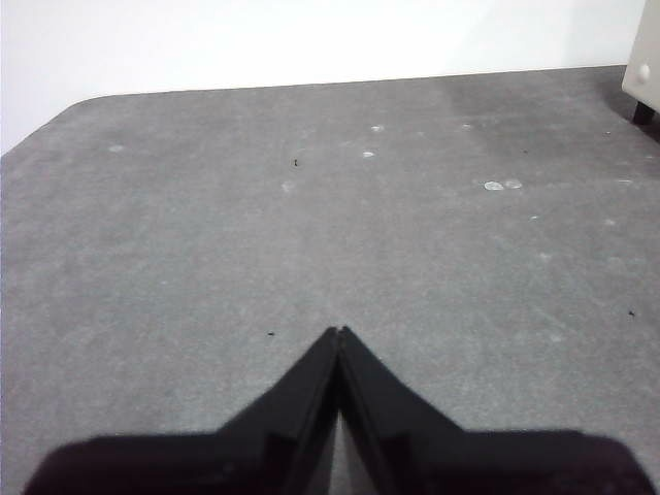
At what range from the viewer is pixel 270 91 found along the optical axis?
2.256 feet

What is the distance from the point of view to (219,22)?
653 mm

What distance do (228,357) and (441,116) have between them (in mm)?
419

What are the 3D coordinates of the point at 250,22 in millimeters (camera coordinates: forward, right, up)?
(655, -122, 315)

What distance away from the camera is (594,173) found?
16.94 inches

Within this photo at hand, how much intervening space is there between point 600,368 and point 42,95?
31.10 inches

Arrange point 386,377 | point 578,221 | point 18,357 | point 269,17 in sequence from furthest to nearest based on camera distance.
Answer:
point 269,17 > point 578,221 > point 18,357 > point 386,377

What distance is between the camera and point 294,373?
0.101m

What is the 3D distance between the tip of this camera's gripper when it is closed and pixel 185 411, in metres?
0.158

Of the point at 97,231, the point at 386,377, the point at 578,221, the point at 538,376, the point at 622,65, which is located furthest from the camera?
the point at 622,65

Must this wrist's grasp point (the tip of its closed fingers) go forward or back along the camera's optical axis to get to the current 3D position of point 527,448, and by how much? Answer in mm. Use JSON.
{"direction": "back", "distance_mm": 69}

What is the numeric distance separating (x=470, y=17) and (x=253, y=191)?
439mm

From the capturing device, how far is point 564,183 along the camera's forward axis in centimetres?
42.1

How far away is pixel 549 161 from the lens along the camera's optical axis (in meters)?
0.457

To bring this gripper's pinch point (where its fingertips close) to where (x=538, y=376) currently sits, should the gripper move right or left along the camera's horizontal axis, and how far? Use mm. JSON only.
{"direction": "right", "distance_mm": 107}

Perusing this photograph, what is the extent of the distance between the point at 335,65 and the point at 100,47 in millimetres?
334

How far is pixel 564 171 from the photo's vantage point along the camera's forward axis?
0.437 m

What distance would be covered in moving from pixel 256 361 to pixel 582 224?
26.8cm

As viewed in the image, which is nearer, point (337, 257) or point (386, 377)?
point (386, 377)

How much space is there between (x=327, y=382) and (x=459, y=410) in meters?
0.161

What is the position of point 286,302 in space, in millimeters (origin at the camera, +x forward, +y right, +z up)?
(311, -34, -36)

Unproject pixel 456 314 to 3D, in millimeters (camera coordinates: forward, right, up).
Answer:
(294, 75, -41)

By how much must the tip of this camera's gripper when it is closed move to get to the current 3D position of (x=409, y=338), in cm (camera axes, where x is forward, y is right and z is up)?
(15.6, 4.2, -2.4)

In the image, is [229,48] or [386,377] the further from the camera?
[229,48]

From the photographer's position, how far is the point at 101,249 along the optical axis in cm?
37.4

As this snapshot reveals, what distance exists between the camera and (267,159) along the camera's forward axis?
0.498m

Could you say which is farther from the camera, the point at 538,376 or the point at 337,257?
the point at 337,257
